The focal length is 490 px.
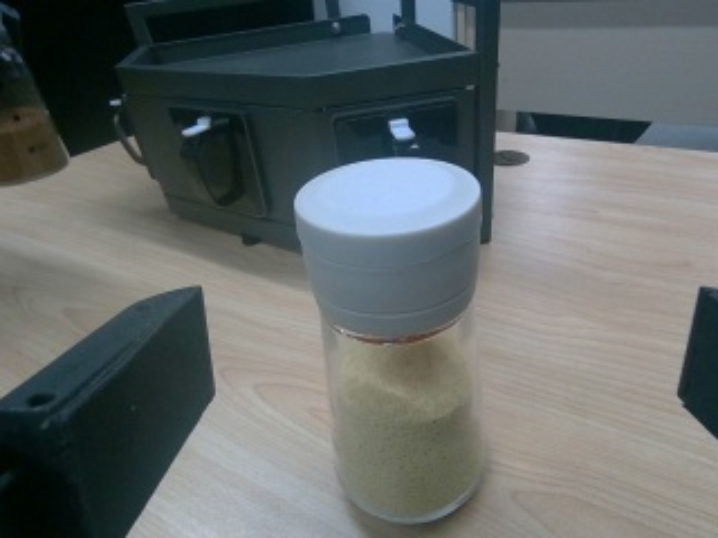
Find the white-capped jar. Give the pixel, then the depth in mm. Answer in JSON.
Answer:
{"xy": [398, 337], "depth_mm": 175}

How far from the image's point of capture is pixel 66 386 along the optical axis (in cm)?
6.5

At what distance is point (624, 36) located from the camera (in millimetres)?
1449

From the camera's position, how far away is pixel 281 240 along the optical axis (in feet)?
1.521

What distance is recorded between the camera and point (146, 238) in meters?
0.530

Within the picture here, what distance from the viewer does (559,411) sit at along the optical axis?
0.899ft

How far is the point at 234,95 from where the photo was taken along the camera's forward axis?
0.398 metres

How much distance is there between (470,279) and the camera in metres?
0.173

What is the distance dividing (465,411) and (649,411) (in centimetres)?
13.6

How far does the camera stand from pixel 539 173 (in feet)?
1.877

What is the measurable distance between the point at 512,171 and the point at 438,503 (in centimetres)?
45.6

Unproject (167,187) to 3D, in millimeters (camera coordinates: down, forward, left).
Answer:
(-89, 552, 208)

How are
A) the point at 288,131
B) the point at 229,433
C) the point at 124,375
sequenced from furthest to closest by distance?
the point at 288,131, the point at 229,433, the point at 124,375

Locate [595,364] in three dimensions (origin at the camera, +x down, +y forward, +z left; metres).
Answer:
(0.061, 0.300, -0.152)

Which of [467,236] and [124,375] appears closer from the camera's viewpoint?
[124,375]

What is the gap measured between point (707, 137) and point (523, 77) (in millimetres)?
917

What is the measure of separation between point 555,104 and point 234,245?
5.104ft

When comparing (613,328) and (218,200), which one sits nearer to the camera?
(613,328)
